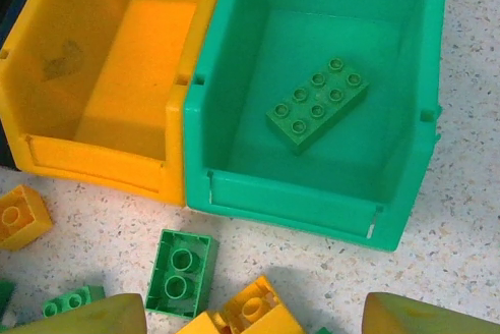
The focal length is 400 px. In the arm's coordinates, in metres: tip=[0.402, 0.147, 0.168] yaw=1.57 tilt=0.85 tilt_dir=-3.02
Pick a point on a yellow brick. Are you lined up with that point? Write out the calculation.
Yellow brick: pixel (18, 218)
Going straight down, the gripper lands at: (285, 320)
Offset right in the image ≈ -0.174 m
Offset up in the image ≈ 0.064 m
Image right, in the arm's axes = (cos(yaw), sin(yaw)) = (cos(1.57), sin(1.57)) = (0.001, 1.000)
Image up, in the arm's axes = (-sin(yaw), cos(yaw)) = (-1.000, 0.001)
Move = offset right · image right + offset up · image up = -0.174 · (0.001, 1.000) + 0.064 · (-1.000, 0.001) = (-0.064, -0.174) m
Target = tip + move = (0.402, 0.147) + (-0.064, -0.174) = (0.338, -0.027) m
Length of the move = √((-0.064)² + (-0.174)²) = 0.185 m
Lined up (within 0.02 m)? 0.185 ≥ 0.02, so no
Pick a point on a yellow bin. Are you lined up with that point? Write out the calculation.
Yellow bin: pixel (90, 72)
Going straight down, the gripper lands at: (285, 320)
Offset right in the image ≈ -0.140 m
Offset up in the image ≈ 0.176 m
Image right, in the arm's axes = (cos(yaw), sin(yaw)) = (cos(1.57), sin(1.57)) = (0.001, 1.000)
Image up, in the arm's axes = (-sin(yaw), cos(yaw)) = (-1.000, 0.001)
Move = offset right · image right + offset up · image up = -0.140 · (0.001, 1.000) + 0.176 · (-1.000, 0.001) = (-0.176, -0.140) m
Target = tip + move = (0.402, 0.147) + (-0.176, -0.140) = (0.226, 0.007) m
Length of the move = √((-0.176)² + (-0.140)²) = 0.225 m
Lined up (within 0.02 m)? 0.225 ≥ 0.02, so no
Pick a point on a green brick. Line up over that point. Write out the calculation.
Green brick: pixel (319, 103)
Going straight down, the gripper lands at: (285, 320)
Offset right in the image ≈ 0.027 m
Offset up in the image ≈ 0.130 m
Image right, in the arm's axes = (cos(yaw), sin(yaw)) = (cos(1.57), sin(1.57)) = (0.001, 1.000)
Image up, in the arm's axes = (-sin(yaw), cos(yaw)) = (-1.000, 0.001)
Move = offset right · image right + offset up · image up = 0.027 · (0.001, 1.000) + 0.130 · (-1.000, 0.001) = (-0.130, 0.027) m
Target = tip + move = (0.402, 0.147) + (-0.130, 0.027) = (0.272, 0.174) m
Length of the move = √((-0.130)² + 0.027²) = 0.133 m
Lined up before moving (within 0.02 m)? 0.133 ≥ 0.02, so no
